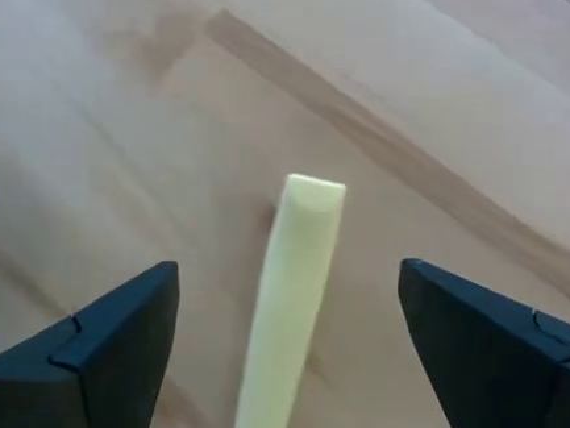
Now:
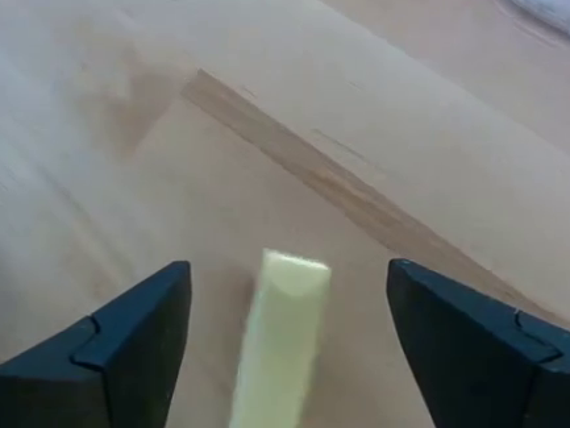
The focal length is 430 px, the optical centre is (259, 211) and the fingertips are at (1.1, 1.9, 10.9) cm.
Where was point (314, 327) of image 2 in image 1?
[330, 244]
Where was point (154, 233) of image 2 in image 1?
[180, 162]
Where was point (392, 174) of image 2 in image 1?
[409, 115]
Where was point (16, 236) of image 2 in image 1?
[51, 168]
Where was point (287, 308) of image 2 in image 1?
[306, 224]
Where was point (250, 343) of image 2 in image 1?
[273, 257]
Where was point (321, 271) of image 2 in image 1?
[338, 191]
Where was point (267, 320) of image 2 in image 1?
[286, 239]
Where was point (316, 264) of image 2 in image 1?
[333, 183]
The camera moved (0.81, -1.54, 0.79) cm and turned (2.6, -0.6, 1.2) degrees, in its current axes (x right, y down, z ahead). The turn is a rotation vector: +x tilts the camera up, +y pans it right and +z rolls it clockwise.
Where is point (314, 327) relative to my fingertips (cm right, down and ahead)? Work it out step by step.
Same point in image 1: (330, 244)
Lens distortion: small
With the camera's turn undone = (330, 244) rotated by (-2.6, 0.6, -1.2) degrees = (336, 262)
Shift in y = 262 - 327 = -65 px
Pixels from centre = 262 - 211 = 51 px
Depth = (focal length × move down - pixels from centre × move ahead) / shift = (430 × (-1.54) - 51 × 0.79) / (-65) = (-662.2 - 40.29) / (-65) = -702.49 / (-65) = 10.8 cm
Right of the camera = (x - centre x) × depth / focal length = (314 - 259) × 10.8 / 430 = 1.4 cm
Down from the camera = (y - centre y) × depth / focal length = (327 - 211) × 10.8 / 430 = 2.9 cm
From the fingertips = (right, down, depth) - fingertips = (1.4, 2.9, 10.8) - (1.1, 1.9, 10.9) = (0.3, 1.0, -0.1) cm
Would closing now pinch that exact spot? yes
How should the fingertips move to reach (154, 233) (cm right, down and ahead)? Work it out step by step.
Same point in image 1: (180, 162)
Lens distortion: small
With the camera's turn undone = (180, 162) rotated by (-2.6, 0.6, -1.2) degrees = (184, 183)
Shift in y = 183 - 233 = -50 px
Pixels from centre = 183 - 211 = -28 px
Depth = (focal length × move down - pixels from centre × move ahead) / shift = (430 × (-1.54) - (-28) × 0.79) / (-50) = (-662.2 - (-22.12)) / (-50) = -640.08 / (-50) = 12.8 cm
Right of the camera = (x - centre x) × depth / focal length = (154 - 259) × 12.8 / 430 = -3.1 cm
Down from the camera = (y - centre y) × depth / focal length = (233 - 211) × 12.8 / 430 = 0.7 cm
From the fingertips = (right, down, depth) - fingertips = (-3.1, 0.7, 12.8) - (1.1, 1.9, 10.9) = (-4.2, -1.2, 1.9) cm
Would closing now pinch that exact spot? no
